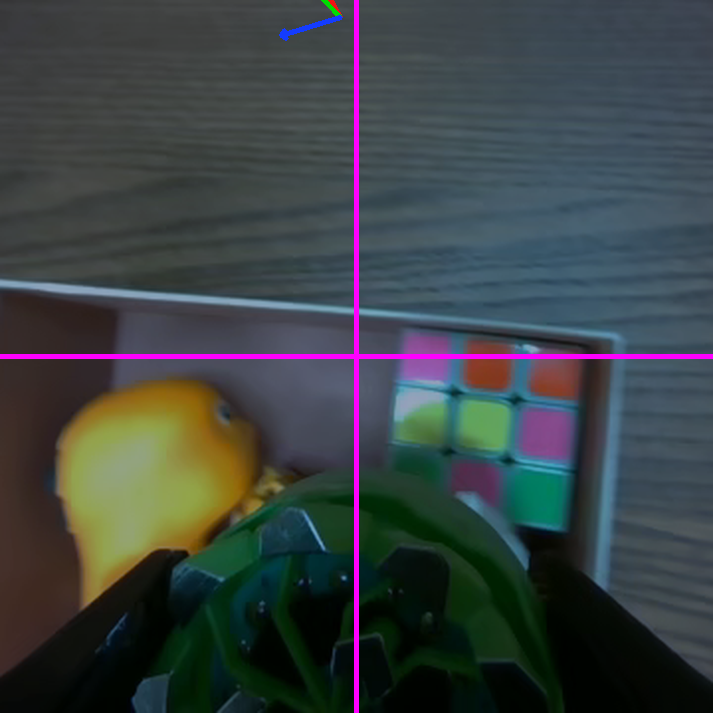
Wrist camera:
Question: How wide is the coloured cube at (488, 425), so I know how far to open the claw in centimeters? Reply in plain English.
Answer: Just about 1.6 cm.

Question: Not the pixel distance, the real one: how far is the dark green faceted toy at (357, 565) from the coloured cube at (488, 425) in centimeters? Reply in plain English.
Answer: Somewhere around 12.3 cm.

